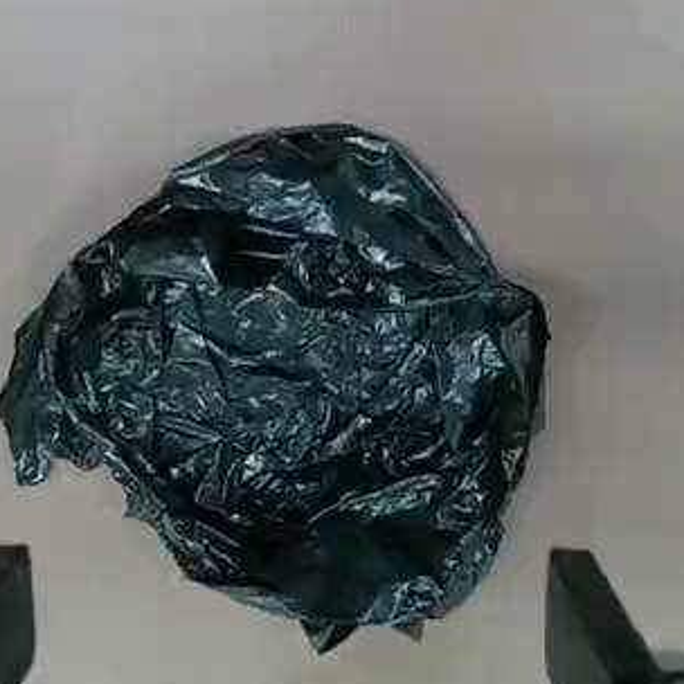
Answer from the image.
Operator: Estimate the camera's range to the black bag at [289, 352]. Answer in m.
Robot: 0.635 meters
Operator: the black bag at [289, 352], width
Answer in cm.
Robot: 33.9 centimeters
